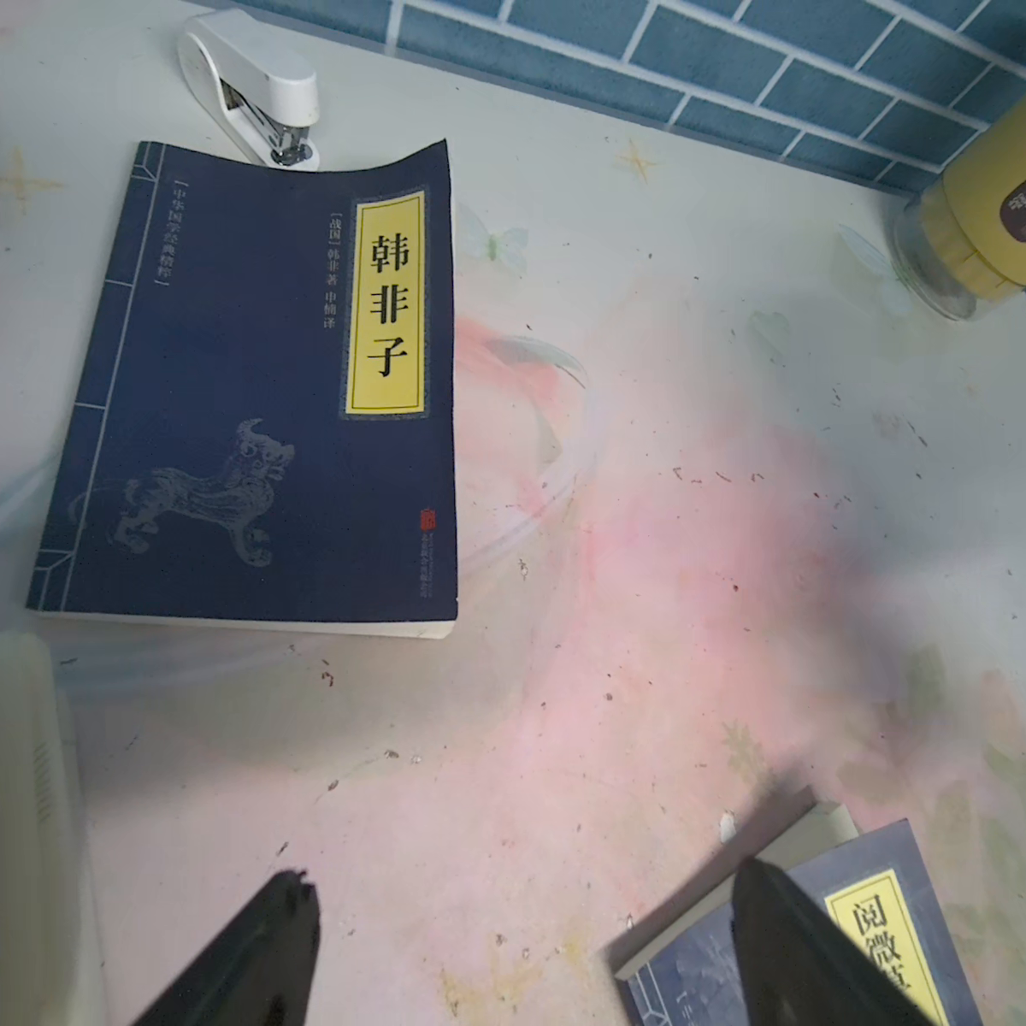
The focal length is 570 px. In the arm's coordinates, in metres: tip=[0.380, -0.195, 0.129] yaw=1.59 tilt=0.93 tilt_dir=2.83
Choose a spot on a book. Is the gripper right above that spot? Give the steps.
Book: at (255, 493)
Where the gripper would land: (386, 838)
Offset right in the image ≈ -0.058 m
Offset up in the image ≈ 0.102 m
Image right, in the arm's axes = (cos(yaw), sin(yaw)) = (cos(1.59), sin(1.59)) = (-0.019, 1.000)
Image up, in the arm's axes = (-sin(yaw), cos(yaw)) = (-1.000, -0.019)
Move = offset right × image right + offset up × image up = -0.058 × (-0.019, 1.000) + 0.102 × (-1.000, -0.019) = (-0.101, -0.060) m
New position = tip + move = (0.380, -0.195) + (-0.101, -0.060) = (0.279, -0.255) m
Distance to move = √((-0.101)² + (-0.060)²) = 0.117 m
Lined up (within 0.02 m)? 0.117 ≥ 0.02, so no
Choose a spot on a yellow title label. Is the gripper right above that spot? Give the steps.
Yellow title label: at (386, 311)
Where the gripper would land: (386, 838)
Offset right in the image ≈ -0.023 m
Offset up in the image ≈ 0.176 m
Image right, in the arm's axes = (cos(yaw), sin(yaw)) = (cos(1.59), sin(1.59)) = (-0.019, 1.000)
Image up, in the arm's axes = (-sin(yaw), cos(yaw)) = (-1.000, -0.019)
Move = offset right × image right + offset up × image up = -0.023 × (-0.019, 1.000) + 0.176 × (-1.000, -0.019) = (-0.176, -0.026) m
New position = tip + move = (0.380, -0.195) + (-0.176, -0.026) = (0.204, -0.221) m
Distance to move = √((-0.176)² + (-0.026)²) = 0.178 m
Lined up (within 0.02 m)? 0.178 ≥ 0.02, so no
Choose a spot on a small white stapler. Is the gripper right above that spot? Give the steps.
Small white stapler: at (249, 79)
Where the gripper would land: (386, 838)
Offset right in the image ≈ -0.085 m
Offset up in the image ≈ 0.258 m
Image right, in the arm's axes = (cos(yaw), sin(yaw)) = (cos(1.59), sin(1.59)) = (-0.019, 1.000)
Image up, in the arm's axes = (-sin(yaw), cos(yaw)) = (-1.000, -0.019)
Move = offset right × image right + offset up × image up = -0.085 × (-0.019, 1.000) + 0.258 × (-1.000, -0.019) = (-0.256, -0.090) m
New position = tip + move = (0.380, -0.195) + (-0.256, -0.090) = (0.124, -0.285) m
Distance to move = √((-0.256)² + (-0.090)²) = 0.271 m
Lined up (within 0.02 m)? 0.271 ≥ 0.02, so no
